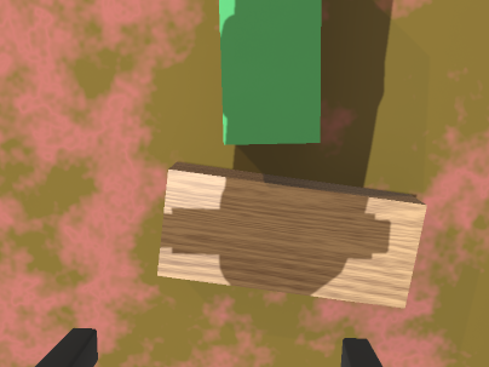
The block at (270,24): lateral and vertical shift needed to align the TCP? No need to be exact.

I'd say 1 cm right and 9 cm up.

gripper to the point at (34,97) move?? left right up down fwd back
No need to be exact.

It needs 11 cm left, 6 cm up and 17 cm forward.

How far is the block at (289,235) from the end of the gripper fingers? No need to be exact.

That's about 15 cm.

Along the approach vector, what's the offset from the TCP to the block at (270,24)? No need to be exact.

Estimated 13 cm.

